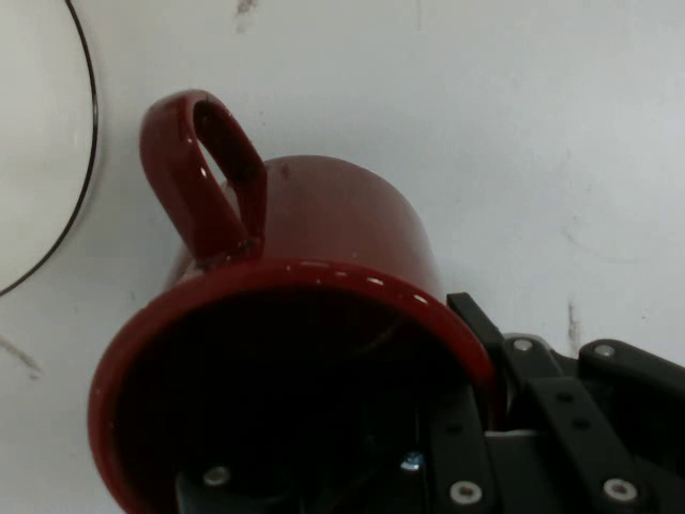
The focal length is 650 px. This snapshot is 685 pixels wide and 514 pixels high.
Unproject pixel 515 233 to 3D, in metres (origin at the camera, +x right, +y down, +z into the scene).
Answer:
(0.077, -0.010, 0.289)

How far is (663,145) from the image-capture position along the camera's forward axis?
0.914 ft

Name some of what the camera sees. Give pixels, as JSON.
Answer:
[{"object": "red mug", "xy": [320, 280]}]

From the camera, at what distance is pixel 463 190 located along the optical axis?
0.942 ft

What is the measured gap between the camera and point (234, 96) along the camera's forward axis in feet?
0.95

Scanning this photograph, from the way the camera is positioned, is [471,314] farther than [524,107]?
No

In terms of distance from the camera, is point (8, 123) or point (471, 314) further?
point (8, 123)

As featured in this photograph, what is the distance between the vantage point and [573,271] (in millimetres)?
290

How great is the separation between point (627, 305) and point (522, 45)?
0.404 feet

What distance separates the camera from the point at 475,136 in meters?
0.28

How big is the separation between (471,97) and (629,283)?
108 millimetres

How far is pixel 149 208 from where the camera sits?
301 mm

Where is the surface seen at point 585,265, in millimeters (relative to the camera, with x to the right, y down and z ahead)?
(108, 4, 289)

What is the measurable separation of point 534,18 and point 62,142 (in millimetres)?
212

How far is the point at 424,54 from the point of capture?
28.0cm

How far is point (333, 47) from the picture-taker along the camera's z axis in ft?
0.93

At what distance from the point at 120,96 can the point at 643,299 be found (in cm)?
25.0

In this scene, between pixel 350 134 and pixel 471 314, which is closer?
pixel 471 314
